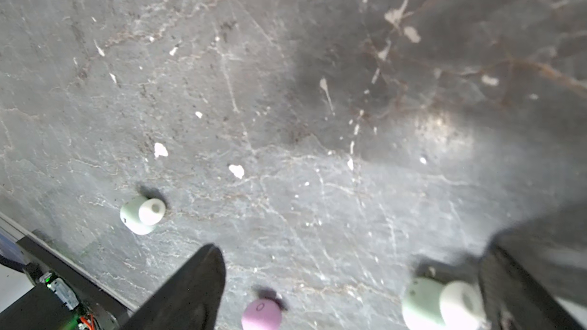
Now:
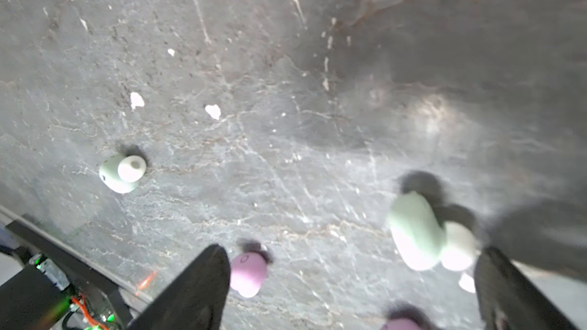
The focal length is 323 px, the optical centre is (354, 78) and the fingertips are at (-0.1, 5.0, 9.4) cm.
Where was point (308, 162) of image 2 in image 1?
[329, 228]
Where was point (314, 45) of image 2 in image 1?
[341, 129]
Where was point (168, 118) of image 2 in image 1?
[191, 170]
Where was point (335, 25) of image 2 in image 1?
[362, 116]
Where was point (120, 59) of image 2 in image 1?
[146, 112]
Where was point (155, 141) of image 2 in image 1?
[176, 187]
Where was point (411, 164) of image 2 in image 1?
[432, 244]
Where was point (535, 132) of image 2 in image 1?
[554, 235]
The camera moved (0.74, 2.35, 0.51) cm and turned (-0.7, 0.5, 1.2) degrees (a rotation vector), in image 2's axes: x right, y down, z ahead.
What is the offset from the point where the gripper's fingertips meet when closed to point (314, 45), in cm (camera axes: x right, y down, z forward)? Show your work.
Same point in image 1: (341, 129)
Lens distortion: small
Corrected for the turn = (341, 129) rotated by (0.7, -0.5, -1.2) degrees = (339, 125)
Disparity in y = 125 − 45 = 80 px
Pixels from centre = 125 − 78 = 47 px
Depth = (focal length × move down − pixels from centre × move ahead) / disparity = (323 × 2.35 − 47 × 0.51) / 80 = (759.05 − 23.97) / 80 = 735.08 / 80 = 9.2 cm
Right of the camera = (x − centre x) × depth / focal length = (314 − 354) × 9.2 / 323 = -1.1 cm
Down from the camera = (y − centre y) × depth / focal length = (45 − 78) × 9.2 / 323 = -0.9 cm
From the fingertips = (right, down, depth) − fingertips = (-1.1, -0.9, 9.2) − (-0.1, 5.0, 9.4) = (-1.0, -5.9, -0.2) cm
Would the fingertips close on that exact spot? no
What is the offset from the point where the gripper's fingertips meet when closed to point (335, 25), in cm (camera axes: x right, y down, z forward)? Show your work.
Same point in image 1: (362, 116)
Lens distortion: small
Corrected for the turn = (362, 116) rotated by (0.7, -0.5, -1.2) degrees = (360, 112)
Disparity in y = 112 − 25 = 87 px
Pixels from centre = 112 − 78 = 34 px
Depth = (focal length × move down − pixels from centre × move ahead) / disparity = (323 × 2.35 − 34 × 0.51) / 87 = (759.05 − 17.34) / 87 = 741.71 / 87 = 8.5 cm
Right of the camera = (x − centre x) × depth / focal length = (335 − 354) × 8.5 / 323 = -0.5 cm
Down from the camera = (y − centre y) × depth / focal length = (25 − 78) × 8.5 / 323 = -1.4 cm
From the fingertips = (right, down, depth) − fingertips = (-0.5, -1.4, 8.5) − (-0.1, 5.0, 9.4) = (-0.4, -6.4, -0.9) cm
Would the fingertips close on that exact spot? no
